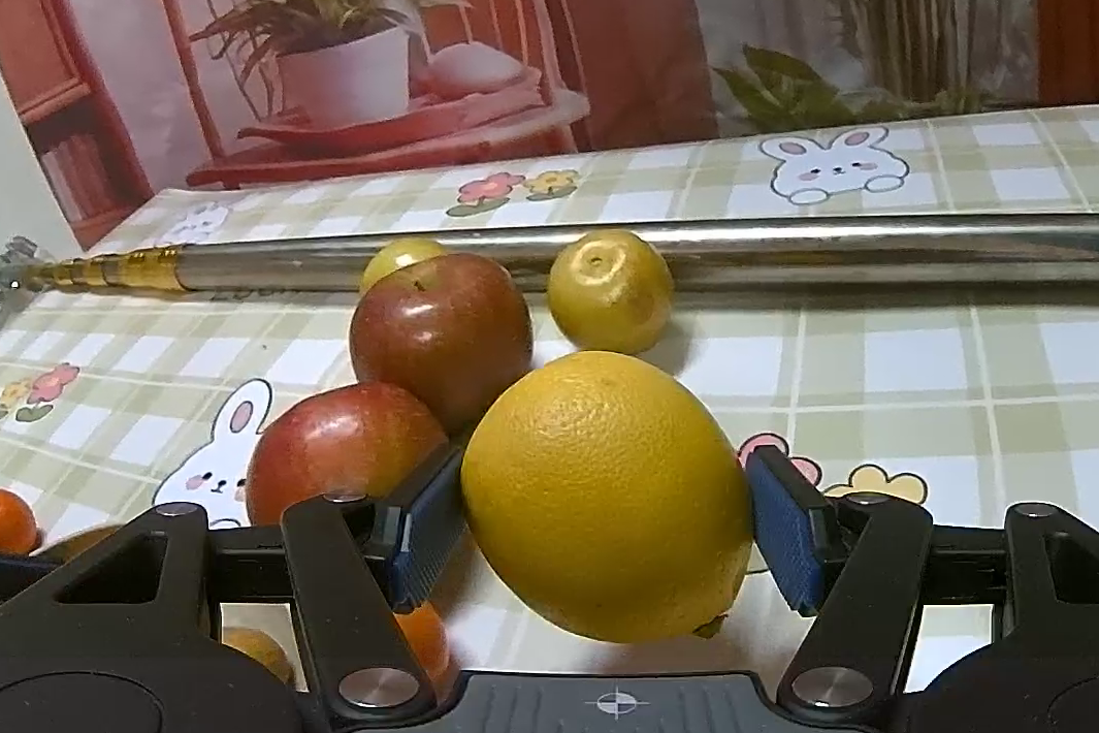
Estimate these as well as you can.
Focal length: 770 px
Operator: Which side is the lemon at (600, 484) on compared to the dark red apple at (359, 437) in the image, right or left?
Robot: Right.
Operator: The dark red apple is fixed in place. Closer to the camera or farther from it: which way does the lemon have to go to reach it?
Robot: Farther.
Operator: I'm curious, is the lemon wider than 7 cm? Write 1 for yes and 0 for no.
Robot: 0
